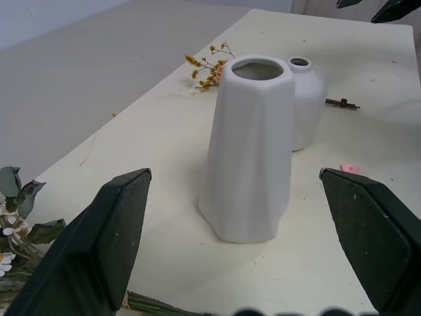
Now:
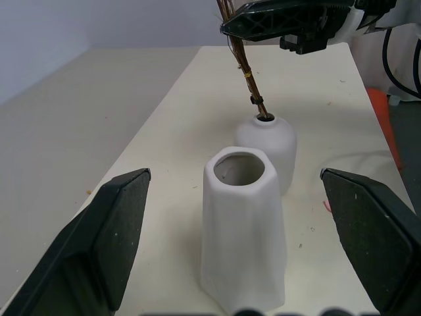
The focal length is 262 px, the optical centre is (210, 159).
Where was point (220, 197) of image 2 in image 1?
[231, 94]
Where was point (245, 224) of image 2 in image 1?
[251, 130]
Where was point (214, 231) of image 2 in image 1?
[219, 136]
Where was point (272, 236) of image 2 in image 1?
[276, 157]
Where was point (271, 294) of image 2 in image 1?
[263, 225]
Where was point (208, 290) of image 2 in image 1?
[203, 209]
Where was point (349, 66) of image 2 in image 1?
[407, 49]
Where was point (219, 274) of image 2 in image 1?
[216, 189]
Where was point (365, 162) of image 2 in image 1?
[396, 139]
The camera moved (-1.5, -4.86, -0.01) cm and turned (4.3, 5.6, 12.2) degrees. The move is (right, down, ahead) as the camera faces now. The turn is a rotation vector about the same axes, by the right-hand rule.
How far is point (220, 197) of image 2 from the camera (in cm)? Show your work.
In image 1: (231, 94)
Lens distortion: small
With the camera's turn undone = (231, 94) rotated by (-4.3, -5.6, -12.2) degrees = (193, 114)
Disparity in y = 114 − 197 = -83 px
Pixels from centre = 114 − 159 = -45 px
Depth = (focal length × move down − pixels from centre × move ahead) ÷ disparity = (262 × (-4.86) − (-45) × (-0.01)) ÷ (-83) = (-1273.32 − 0.45) ÷ (-83) = -1273.77 ÷ (-83) = 15.3 cm
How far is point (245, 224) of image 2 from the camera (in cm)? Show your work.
In image 1: (251, 130)
Lens distortion: small
With the camera's turn undone = (251, 130) rotated by (-4.3, -5.6, -12.2) degrees = (220, 145)
Disparity in y = 145 − 224 = -79 px
Pixels from centre = 145 − 159 = -14 px
Depth = (focal length × move down − pixels from centre × move ahead) ÷ disparity = (262 × (-4.86) − (-14) × (-0.01)) ÷ (-79) = (-1273.32 − 0.14) ÷ (-79) = -1273.46 ÷ (-79) = 16.1 cm
